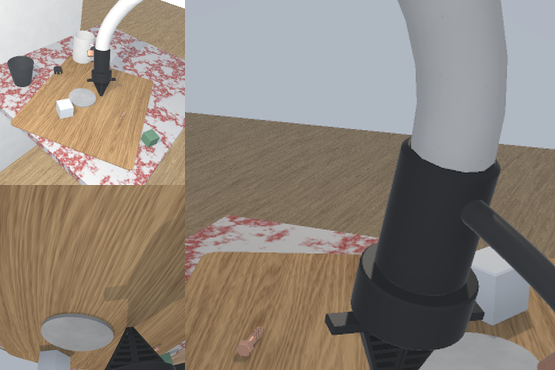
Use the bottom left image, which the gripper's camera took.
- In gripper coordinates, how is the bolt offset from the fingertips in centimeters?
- Right 6.1 centimetres / down 7.7 centimetres / forward 2.1 centimetres.
